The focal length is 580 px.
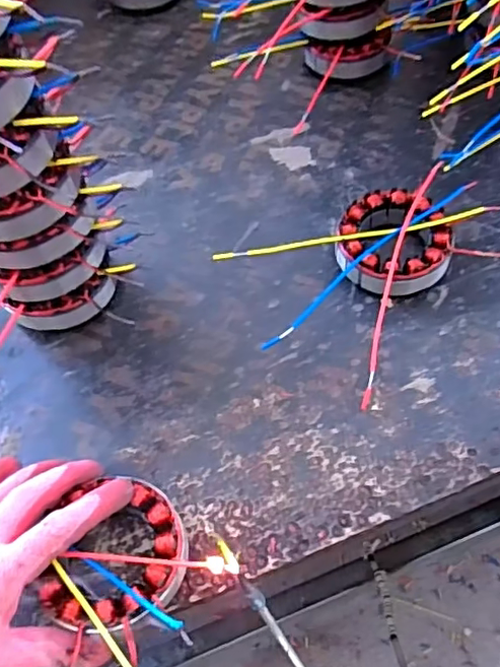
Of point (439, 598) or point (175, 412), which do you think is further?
point (439, 598)

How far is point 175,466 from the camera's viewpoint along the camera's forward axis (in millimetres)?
381

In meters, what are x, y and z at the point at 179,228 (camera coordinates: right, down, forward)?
(-0.057, -0.084, 0.498)

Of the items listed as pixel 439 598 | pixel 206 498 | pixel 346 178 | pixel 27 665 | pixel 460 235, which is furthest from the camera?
pixel 439 598

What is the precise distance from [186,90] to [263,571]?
1.516 ft

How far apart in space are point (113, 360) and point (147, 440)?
2.78 inches

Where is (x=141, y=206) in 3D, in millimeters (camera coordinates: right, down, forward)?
(-91, -105, 517)

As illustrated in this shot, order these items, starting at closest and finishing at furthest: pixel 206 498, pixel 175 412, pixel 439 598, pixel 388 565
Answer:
pixel 206 498 → pixel 175 412 → pixel 388 565 → pixel 439 598

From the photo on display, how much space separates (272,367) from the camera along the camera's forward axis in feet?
1.37

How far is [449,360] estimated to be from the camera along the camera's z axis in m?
0.41

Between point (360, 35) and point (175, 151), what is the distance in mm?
203

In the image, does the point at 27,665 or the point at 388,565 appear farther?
the point at 388,565

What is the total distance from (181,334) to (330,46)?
0.33m

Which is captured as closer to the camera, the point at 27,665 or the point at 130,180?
the point at 27,665

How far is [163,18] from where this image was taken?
0.67 m

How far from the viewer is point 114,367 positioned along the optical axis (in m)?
0.43

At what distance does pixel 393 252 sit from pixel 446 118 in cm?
20.2

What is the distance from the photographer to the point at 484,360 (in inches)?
15.85

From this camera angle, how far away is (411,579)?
32.09 inches

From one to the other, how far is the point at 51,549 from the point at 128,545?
0.216 ft

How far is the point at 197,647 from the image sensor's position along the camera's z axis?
0.68m

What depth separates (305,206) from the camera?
50.1cm

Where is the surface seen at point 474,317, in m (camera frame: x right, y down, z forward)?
(0.168, -0.011, 0.424)
